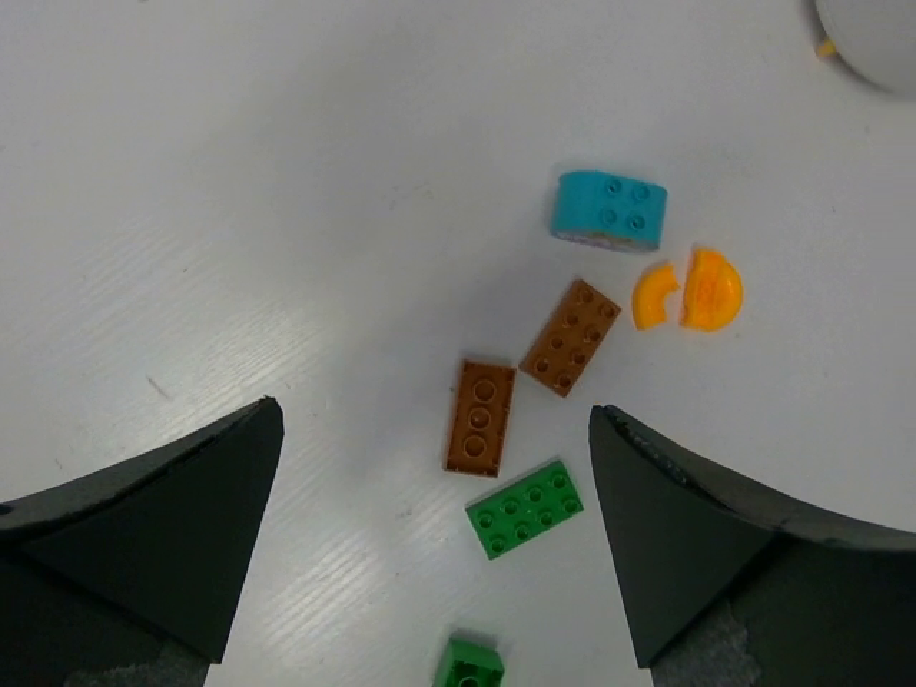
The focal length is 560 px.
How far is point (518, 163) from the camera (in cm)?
32.9
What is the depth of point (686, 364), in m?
0.347
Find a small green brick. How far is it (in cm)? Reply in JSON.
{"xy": [541, 500], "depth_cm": 32.6}
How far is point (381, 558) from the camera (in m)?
0.322
